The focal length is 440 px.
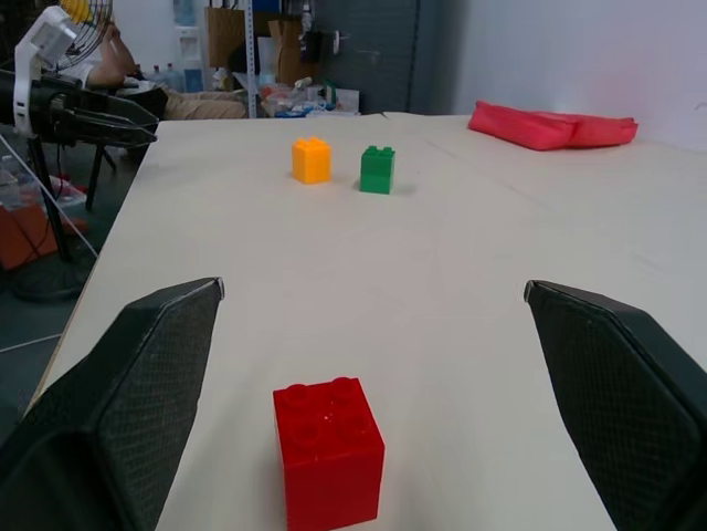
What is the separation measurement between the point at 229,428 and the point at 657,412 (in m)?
0.151

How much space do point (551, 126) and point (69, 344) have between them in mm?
669

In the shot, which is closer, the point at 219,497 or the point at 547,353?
the point at 547,353

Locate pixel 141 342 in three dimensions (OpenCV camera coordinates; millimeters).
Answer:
(-31, 12, 65)

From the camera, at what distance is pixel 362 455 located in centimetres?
12.6

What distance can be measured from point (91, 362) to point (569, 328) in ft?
0.270

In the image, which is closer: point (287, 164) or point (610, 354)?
point (610, 354)

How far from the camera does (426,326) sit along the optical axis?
0.240 m

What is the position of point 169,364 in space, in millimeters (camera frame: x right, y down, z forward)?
(-30, 17, 72)

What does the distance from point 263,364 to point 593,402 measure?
15.7cm

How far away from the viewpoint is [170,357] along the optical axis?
2.87 inches

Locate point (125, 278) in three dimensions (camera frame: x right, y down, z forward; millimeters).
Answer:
(-141, 9, 275)

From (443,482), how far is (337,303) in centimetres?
12.1

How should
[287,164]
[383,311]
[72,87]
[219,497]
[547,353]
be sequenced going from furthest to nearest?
1. [287,164]
2. [72,87]
3. [383,311]
4. [219,497]
5. [547,353]

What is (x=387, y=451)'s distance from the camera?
16.7 centimetres

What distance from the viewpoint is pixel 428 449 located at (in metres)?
0.167

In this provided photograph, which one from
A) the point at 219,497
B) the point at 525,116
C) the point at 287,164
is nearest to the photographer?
the point at 219,497

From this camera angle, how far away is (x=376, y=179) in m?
0.430

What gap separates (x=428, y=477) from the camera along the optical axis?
0.518ft

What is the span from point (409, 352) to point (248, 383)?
80 mm

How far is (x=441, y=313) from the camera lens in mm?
251

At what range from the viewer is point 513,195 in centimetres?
45.1

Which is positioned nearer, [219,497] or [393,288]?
[219,497]
